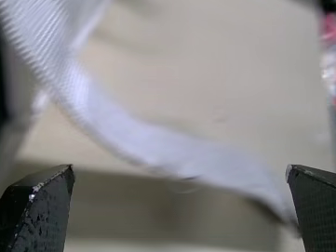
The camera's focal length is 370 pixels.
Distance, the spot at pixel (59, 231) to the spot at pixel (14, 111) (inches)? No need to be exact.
about 2 inches

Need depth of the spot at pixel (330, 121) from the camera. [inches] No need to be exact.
about 7 inches

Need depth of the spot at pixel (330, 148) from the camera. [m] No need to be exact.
about 0.18 meters

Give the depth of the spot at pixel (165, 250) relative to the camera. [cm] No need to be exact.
about 11 centimeters

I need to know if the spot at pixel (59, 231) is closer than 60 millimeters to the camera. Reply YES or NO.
NO

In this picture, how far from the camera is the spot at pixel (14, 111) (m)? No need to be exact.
about 0.11 meters

